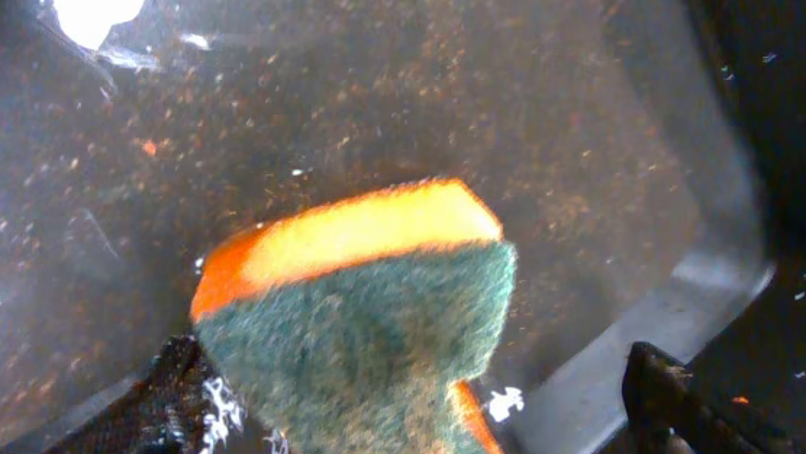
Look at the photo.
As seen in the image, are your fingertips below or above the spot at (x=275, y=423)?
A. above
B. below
A. above
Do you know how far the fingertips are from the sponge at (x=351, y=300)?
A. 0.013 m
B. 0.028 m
B. 0.028 m
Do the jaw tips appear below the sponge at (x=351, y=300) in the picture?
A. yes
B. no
A. yes
